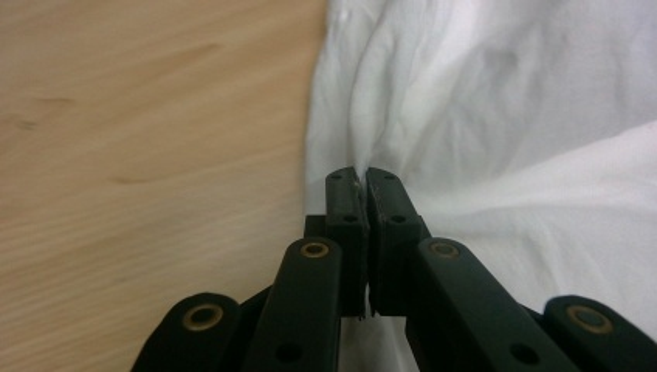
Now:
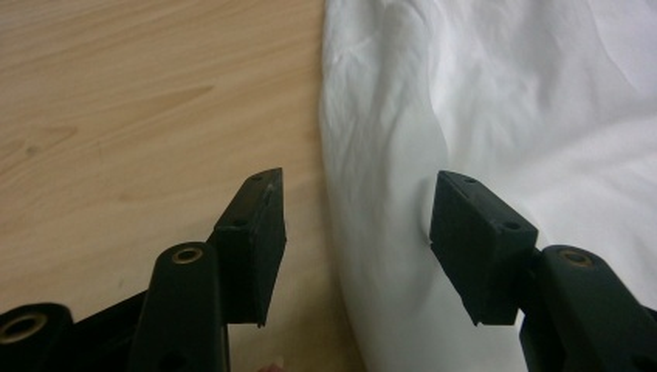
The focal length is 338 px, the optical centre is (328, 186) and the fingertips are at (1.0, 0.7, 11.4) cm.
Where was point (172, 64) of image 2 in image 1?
[173, 18]
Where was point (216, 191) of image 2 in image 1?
[219, 172]
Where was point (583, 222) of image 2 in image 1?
out of view
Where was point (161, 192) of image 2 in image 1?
[161, 173]
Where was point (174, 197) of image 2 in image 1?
[174, 179]
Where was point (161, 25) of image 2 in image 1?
out of view
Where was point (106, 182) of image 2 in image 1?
[102, 161]
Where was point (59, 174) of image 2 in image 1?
[53, 152]
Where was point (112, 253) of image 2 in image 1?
[110, 243]
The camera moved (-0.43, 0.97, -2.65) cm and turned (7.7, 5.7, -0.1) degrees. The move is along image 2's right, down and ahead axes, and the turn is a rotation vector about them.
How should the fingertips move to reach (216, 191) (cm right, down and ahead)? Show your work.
Match in image 1: (219, 172)
Lens distortion: small
With the camera's turn undone = (219, 172) rotated by (-7.7, -5.7, 0.1) degrees = (180, 218)
Shift in x = 180 - 216 = -36 px
Pixels from centre = 180 - 328 = -148 px
Depth = (focal length * move right - pixels from centre * move ahead) / shift = (338 * (-0.43) - (-148) * (-2.65)) / (-36) = (-145.34 - 392.2) / (-36) = -537.54 / (-36) = 14.9 cm
Right of the camera = (x - centre x) * depth / focal length = (216 - 328) * 14.9 / 338 = -4.9 cm
Down from the camera = (y - centre y) * depth / focal length = (191 - 186) * 14.9 / 338 = 0.2 cm
From the fingertips = (right, down, depth) - fingertips = (-4.9, 0.2, 14.9) - (1.0, 0.7, 11.4) = (-5.9, -0.5, 3.5) cm
Between the fingers? no
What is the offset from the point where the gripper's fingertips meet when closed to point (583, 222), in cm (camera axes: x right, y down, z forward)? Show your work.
Match in image 1: out of view, so can't triangulate
Depth by eye ≈ 13.9 cm
Right of the camera = (x - centre x) * depth / focal length = (583 - 328) * 13.9 / 338 = 10.5 cm
Down from the camera = (y - centre y) * depth / focal length = (222 - 186) * 13.9 / 338 = 1.5 cm
From the fingertips = (right, down, depth) - fingertips = (10.5, 1.5, 13.9) - (1.0, 0.7, 11.4) = (9.5, 0.8, 2.5) cm
Between the fingers? no
